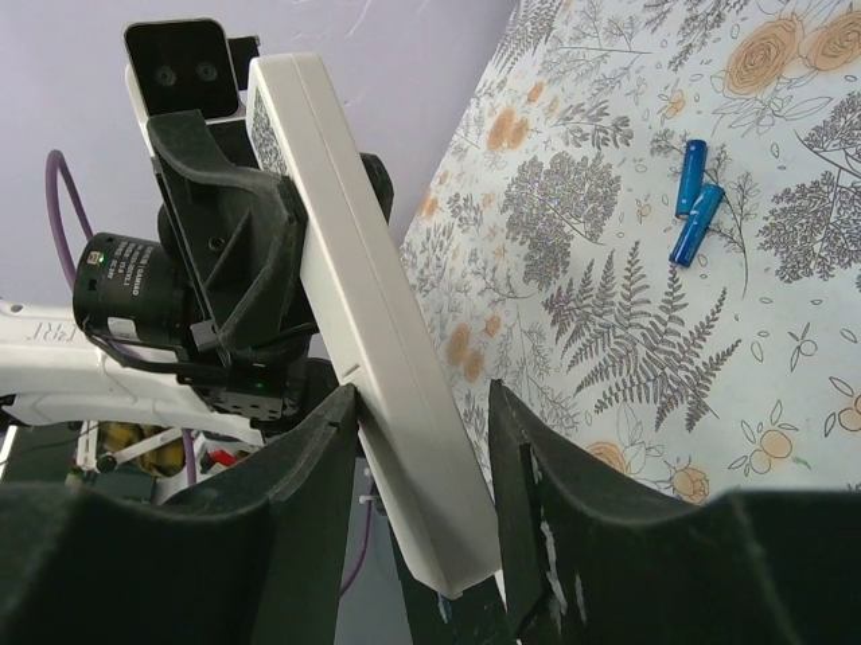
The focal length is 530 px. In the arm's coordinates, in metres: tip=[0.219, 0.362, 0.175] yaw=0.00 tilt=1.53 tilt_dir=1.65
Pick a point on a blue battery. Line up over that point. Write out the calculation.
Blue battery: at (709, 198)
Going straight down, the gripper lands at: (426, 396)
Error right in the image ≈ 0.027 m
Error up in the image ≈ 0.139 m
Image right, in the arm's axes = (cos(yaw), sin(yaw)) = (cos(0.00), sin(0.00)) = (1.000, 0.000)
Image up, in the arm's axes = (-sin(yaw), cos(yaw)) = (0.000, 1.000)
Move = error right · image right + error up · image up = 0.027 · (1.000, 0.000) + 0.139 · (0.000, 1.000) = (0.027, 0.139) m
Target = tip + move = (0.219, 0.362) + (0.027, 0.139) = (0.246, 0.501) m
Distance to move = √(0.027² + 0.139²) = 0.142 m
Already lined up (within 0.02 m)? 0.142 ≥ 0.02, so no
